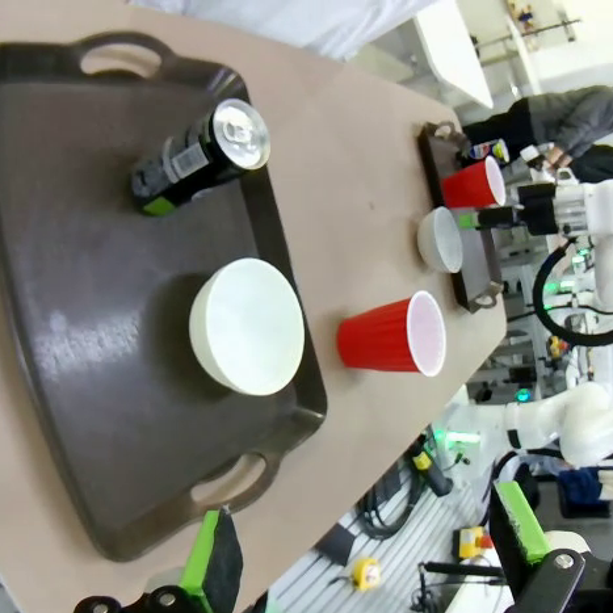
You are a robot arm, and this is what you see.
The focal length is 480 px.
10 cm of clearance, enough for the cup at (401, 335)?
yes
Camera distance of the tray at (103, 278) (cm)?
32.5 cm
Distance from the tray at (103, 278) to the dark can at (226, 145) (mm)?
137 mm
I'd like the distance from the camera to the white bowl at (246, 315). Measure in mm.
379 mm
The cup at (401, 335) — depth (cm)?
50.6 cm
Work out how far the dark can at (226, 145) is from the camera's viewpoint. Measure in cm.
29.2 cm
